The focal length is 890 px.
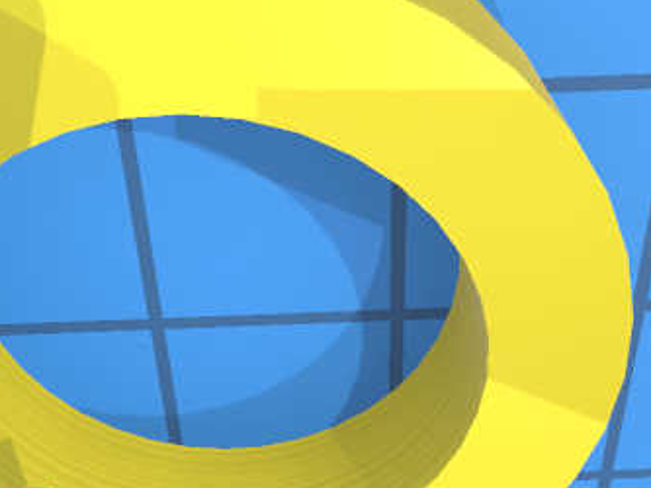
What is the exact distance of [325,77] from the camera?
95 mm

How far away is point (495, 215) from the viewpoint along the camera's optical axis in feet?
0.346

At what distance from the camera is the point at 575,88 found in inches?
4.84

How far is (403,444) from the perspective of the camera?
0.141 metres

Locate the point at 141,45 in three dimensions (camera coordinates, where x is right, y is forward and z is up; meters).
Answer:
(-0.019, 0.093, 0.021)

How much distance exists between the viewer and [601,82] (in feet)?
0.402

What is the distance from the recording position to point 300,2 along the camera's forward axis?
9.1cm

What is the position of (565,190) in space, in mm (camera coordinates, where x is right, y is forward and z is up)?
(28, 104, 6)

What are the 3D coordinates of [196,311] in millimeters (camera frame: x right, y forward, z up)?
(-21, 142, -11)

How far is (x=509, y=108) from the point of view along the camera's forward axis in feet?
0.321

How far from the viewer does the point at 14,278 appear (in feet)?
0.451

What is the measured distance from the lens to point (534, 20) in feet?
0.385
